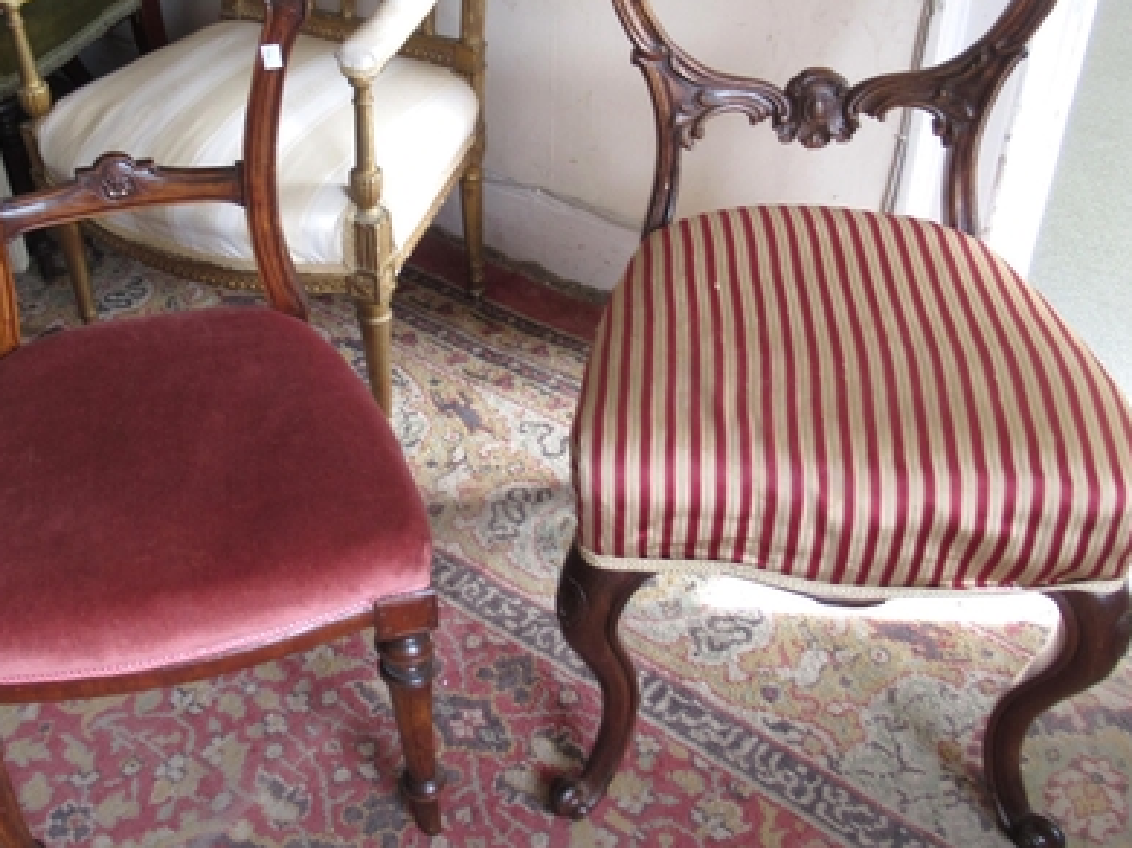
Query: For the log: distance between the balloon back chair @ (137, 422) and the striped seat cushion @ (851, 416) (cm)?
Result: 61 centimeters
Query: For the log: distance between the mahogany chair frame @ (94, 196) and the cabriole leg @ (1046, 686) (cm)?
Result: 96 centimeters
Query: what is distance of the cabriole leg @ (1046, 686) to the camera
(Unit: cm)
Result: 156 centimeters
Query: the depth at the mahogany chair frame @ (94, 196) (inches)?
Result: 64 inches
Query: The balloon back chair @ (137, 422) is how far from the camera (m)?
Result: 1.55 meters
